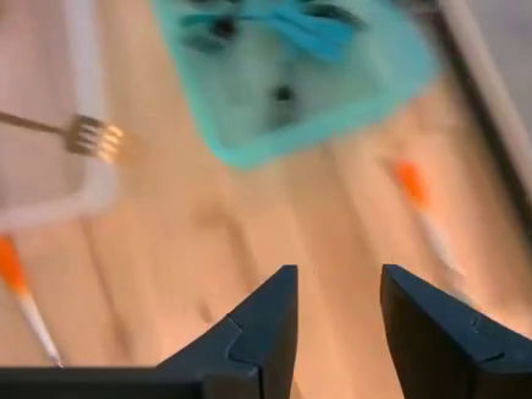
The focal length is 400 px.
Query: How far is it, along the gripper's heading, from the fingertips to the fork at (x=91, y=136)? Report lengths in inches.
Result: 6.8 in
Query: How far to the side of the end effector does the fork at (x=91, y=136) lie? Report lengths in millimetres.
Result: 159 mm to the left
